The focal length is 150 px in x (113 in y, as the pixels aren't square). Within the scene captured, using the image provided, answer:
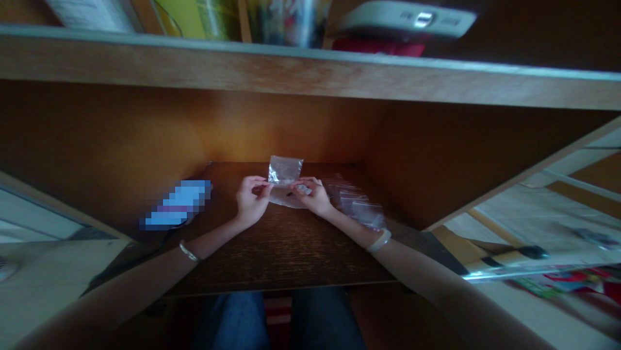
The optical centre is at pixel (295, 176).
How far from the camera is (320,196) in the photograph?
0.33m

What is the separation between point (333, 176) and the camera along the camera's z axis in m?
0.51

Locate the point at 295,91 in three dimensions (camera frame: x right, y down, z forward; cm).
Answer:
(0.0, -7.8, 10.7)

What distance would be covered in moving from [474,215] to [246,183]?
0.59 meters

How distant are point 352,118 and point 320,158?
0.655ft

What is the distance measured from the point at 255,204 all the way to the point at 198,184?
184mm

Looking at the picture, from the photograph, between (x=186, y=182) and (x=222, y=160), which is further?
(x=222, y=160)

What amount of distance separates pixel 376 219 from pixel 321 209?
145 mm

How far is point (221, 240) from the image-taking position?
267mm

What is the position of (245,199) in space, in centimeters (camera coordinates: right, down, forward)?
(-9.9, 6.1, 30.1)

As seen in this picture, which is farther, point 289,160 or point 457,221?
point 457,221

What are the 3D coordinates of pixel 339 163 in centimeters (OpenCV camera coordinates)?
(16.7, -6.7, 60.0)

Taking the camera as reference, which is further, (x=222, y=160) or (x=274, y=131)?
(x=222, y=160)

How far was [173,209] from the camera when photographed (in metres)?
0.32

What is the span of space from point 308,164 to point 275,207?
12.05 inches

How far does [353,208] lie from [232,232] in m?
0.27

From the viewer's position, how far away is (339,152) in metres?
0.56

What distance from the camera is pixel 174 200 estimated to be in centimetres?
32.3

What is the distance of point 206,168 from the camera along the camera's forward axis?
53.7 cm

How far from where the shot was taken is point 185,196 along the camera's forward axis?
34.3 centimetres

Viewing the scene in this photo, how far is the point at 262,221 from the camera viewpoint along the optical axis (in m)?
0.34
